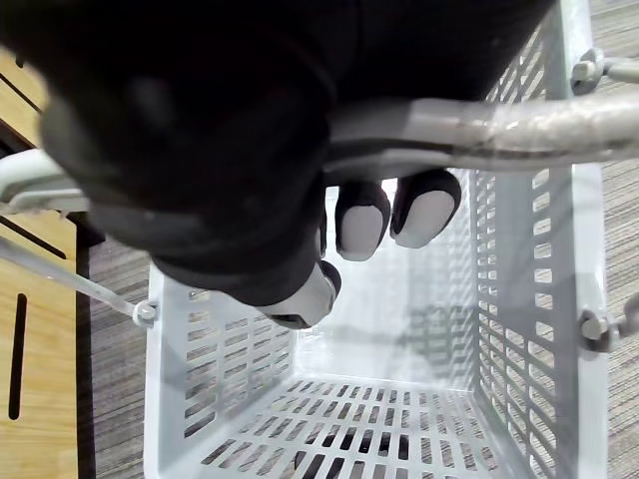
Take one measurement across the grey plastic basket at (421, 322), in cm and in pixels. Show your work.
Real size ≈ 23.2 cm
Endpoints: (156, 322), (576, 322)
Size in pixels = 576 - 156 = 420 px
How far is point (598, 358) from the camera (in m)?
0.124
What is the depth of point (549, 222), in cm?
15.2
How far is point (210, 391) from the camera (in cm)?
24.2
